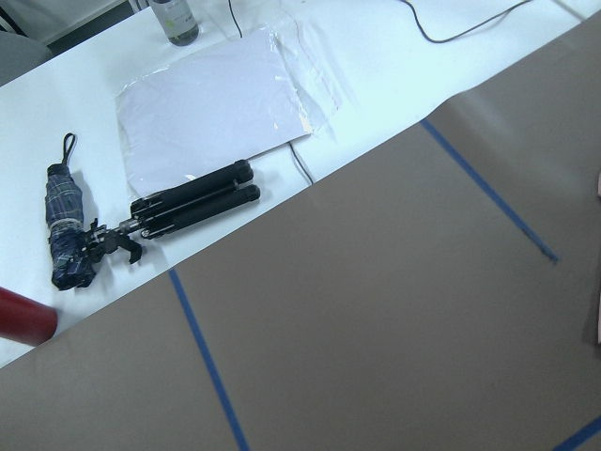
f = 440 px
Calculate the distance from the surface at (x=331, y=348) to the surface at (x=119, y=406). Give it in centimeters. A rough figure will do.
I get 26 centimeters.
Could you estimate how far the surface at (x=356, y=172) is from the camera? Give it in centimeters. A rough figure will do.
Its depth is about 60 centimeters.
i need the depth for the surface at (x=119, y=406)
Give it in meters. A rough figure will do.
That's 0.52 meters.
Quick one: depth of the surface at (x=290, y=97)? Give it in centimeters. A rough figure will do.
Depth: 81 centimeters.
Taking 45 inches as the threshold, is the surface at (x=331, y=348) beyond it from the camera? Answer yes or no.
no
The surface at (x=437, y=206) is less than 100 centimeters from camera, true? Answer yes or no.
yes
